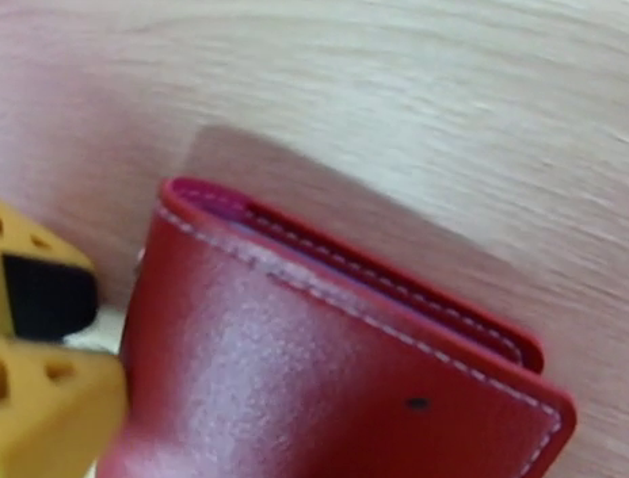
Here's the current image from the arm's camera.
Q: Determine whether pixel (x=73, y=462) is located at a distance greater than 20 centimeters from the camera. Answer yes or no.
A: no
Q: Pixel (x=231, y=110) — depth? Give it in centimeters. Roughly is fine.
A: 10
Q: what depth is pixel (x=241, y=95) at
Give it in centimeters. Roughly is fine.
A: 10
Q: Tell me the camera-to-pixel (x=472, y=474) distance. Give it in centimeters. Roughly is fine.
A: 8
